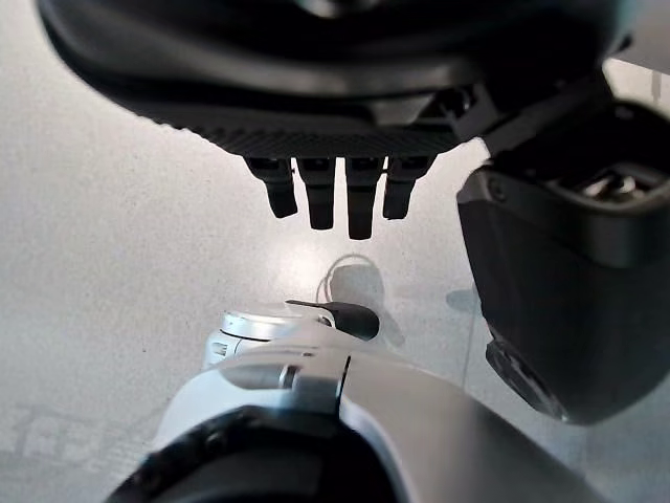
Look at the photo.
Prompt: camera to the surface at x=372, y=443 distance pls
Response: about 10.5 centimetres

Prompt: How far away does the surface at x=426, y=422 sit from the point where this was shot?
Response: about 11.1 centimetres

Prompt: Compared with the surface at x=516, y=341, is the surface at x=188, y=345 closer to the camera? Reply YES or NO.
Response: NO

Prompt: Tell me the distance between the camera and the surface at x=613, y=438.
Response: about 57.2 centimetres

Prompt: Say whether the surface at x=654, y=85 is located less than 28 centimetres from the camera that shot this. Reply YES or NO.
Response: NO

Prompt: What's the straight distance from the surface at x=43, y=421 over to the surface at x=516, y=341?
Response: about 81.4 centimetres

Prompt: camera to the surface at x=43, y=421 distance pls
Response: about 56.2 centimetres

